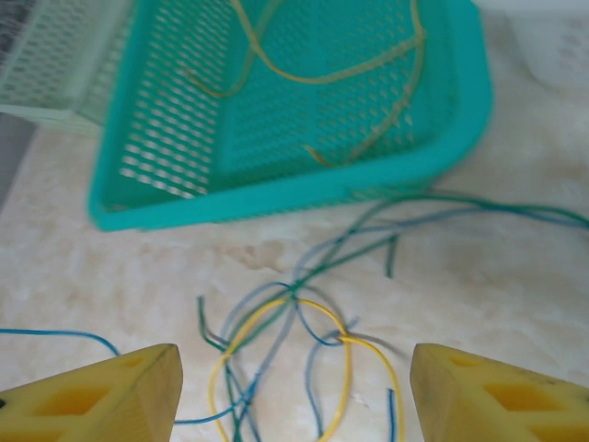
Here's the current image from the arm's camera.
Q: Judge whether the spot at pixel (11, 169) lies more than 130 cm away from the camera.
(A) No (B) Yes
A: A
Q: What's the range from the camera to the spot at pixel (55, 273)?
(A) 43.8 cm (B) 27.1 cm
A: A
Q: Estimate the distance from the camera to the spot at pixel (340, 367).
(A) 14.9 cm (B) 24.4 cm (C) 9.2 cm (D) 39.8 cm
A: B
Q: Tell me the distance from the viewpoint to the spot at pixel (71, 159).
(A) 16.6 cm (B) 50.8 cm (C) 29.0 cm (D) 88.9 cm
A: B
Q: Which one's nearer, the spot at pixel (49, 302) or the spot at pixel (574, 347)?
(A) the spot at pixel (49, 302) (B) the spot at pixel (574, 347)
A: B
